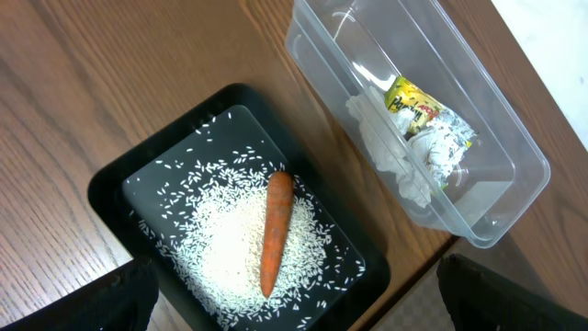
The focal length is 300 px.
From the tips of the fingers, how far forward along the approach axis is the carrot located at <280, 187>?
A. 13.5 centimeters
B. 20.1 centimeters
B.
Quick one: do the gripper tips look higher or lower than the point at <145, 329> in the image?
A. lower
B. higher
B.
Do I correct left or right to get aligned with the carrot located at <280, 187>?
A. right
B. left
B.
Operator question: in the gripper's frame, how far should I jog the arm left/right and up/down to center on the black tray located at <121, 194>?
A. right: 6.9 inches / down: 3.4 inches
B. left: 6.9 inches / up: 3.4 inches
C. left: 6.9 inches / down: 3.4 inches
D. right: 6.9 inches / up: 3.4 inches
C.
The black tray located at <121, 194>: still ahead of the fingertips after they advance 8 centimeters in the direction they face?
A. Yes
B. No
A.
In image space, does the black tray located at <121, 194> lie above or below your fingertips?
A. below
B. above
B.
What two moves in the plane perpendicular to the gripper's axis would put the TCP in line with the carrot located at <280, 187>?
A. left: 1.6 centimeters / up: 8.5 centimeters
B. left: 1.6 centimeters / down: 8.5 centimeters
B.
